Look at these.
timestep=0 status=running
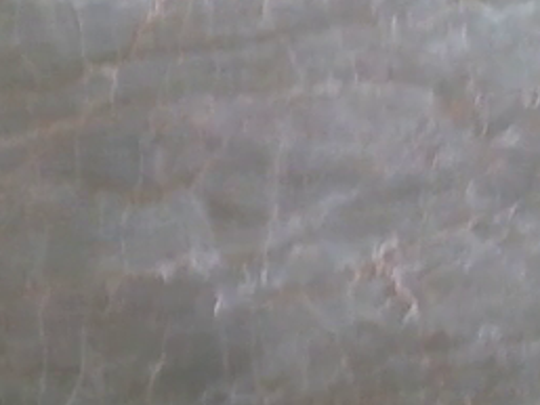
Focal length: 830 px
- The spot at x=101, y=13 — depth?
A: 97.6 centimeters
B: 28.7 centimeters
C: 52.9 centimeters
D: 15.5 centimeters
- B
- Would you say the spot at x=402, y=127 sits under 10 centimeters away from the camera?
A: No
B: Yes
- A
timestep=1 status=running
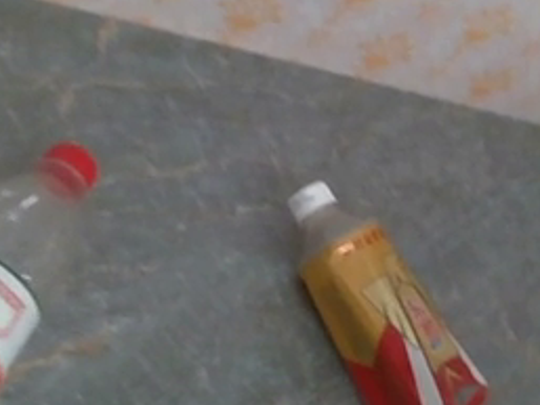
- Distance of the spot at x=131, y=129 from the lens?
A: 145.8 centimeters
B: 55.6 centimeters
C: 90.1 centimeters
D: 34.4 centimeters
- B
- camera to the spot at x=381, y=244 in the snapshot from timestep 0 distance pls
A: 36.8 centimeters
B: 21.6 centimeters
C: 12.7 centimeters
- B
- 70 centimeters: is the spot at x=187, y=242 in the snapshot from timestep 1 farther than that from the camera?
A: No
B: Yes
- A
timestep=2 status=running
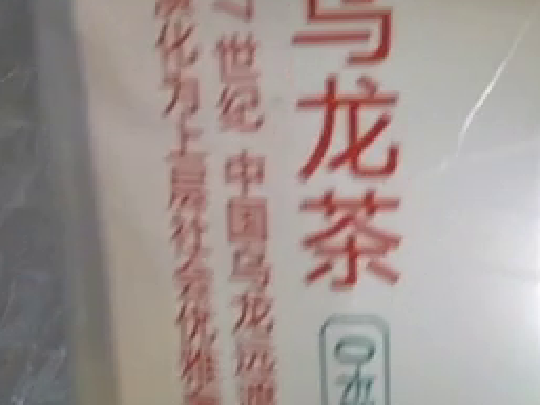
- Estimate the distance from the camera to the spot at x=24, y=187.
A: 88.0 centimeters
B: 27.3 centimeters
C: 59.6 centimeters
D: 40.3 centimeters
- B
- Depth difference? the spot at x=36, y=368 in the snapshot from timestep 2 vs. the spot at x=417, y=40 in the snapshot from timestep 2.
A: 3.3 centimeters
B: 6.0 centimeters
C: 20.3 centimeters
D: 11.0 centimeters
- C
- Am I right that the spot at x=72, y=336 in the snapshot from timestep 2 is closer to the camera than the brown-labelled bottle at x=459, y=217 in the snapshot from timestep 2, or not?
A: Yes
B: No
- B
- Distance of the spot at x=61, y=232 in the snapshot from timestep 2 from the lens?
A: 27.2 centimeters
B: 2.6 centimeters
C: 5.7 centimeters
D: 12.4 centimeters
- A
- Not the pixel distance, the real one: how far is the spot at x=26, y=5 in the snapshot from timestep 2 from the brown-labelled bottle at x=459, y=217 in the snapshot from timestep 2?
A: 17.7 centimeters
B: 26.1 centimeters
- B
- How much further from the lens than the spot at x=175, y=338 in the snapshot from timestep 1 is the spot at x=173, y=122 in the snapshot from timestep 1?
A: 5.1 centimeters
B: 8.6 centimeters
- B
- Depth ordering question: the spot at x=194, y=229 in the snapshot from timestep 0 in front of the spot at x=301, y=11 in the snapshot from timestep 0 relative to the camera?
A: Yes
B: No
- A
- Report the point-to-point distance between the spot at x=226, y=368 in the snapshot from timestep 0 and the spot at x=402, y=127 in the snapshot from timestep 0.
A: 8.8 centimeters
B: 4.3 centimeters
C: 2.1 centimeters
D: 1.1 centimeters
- A
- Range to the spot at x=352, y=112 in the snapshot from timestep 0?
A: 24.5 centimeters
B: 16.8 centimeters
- A
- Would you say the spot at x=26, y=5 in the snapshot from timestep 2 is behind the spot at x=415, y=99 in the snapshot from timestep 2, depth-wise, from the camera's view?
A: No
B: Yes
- B
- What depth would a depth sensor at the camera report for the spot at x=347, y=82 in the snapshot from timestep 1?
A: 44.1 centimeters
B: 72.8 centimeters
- B
